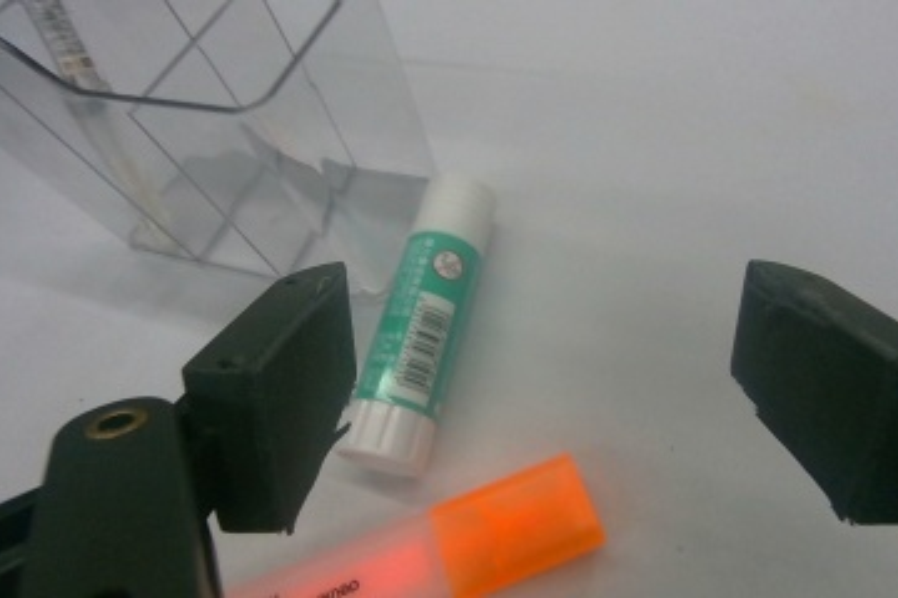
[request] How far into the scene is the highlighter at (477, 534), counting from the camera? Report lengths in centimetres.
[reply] 13.2 centimetres.
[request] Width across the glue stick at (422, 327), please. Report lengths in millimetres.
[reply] 24 millimetres.
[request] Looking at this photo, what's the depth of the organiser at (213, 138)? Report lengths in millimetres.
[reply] 128 millimetres.
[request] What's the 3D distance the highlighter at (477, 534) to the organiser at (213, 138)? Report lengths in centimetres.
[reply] 11.5 centimetres.
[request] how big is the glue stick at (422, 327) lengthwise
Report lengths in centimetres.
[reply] 9.6 centimetres.
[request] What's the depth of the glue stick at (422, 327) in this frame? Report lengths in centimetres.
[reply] 15.6 centimetres.
